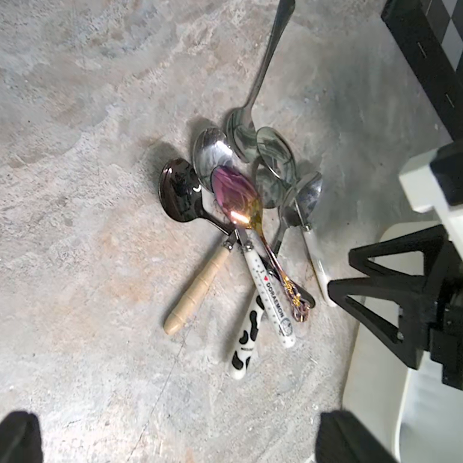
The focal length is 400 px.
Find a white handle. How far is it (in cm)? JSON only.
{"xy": [309, 234], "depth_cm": 37.7}
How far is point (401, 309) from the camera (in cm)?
30.6
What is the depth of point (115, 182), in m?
0.273
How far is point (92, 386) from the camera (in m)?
0.264
